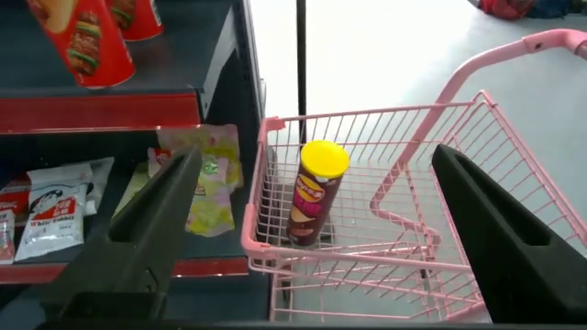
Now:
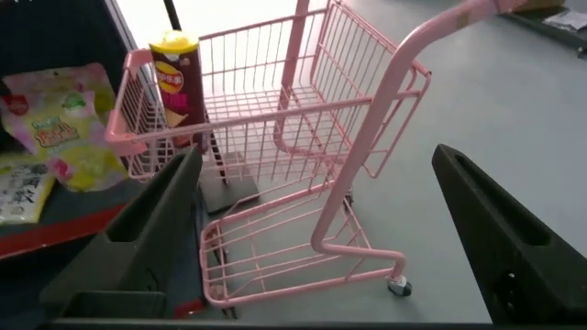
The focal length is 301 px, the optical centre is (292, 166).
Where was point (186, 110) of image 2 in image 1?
[315, 215]
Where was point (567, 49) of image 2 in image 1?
out of view
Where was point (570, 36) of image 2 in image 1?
out of view
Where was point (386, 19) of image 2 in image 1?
hidden
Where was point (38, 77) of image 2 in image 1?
[182, 129]
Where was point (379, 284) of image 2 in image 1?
out of view
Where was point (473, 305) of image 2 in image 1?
out of view
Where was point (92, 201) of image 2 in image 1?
[200, 247]
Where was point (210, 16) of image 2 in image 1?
[316, 22]
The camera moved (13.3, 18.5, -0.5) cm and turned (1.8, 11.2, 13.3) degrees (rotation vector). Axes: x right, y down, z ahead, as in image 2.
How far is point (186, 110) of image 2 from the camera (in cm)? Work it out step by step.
Same point in image 1: (315, 215)
Lens distortion: small
Without the rotation = (315, 215) rotated by (-1.8, -11.2, -13.3) degrees = (268, 225)
Shift in y = 225 - 110 = 115 px
Pixels from centre = 225 - 166 = 59 px
Depth = (focal length · move down - pixels from centre · move ahead) / shift = (301 · 18.5 - 59 · (-0.5)) / 115 = (5568.5 - (-29.5)) / 115 = 5598 / 115 = 48.7 cm
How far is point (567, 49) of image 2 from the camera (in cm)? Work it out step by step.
Same point in image 1: out of view, so can't triangulate
Estimated depth ≈ 214.9 cm
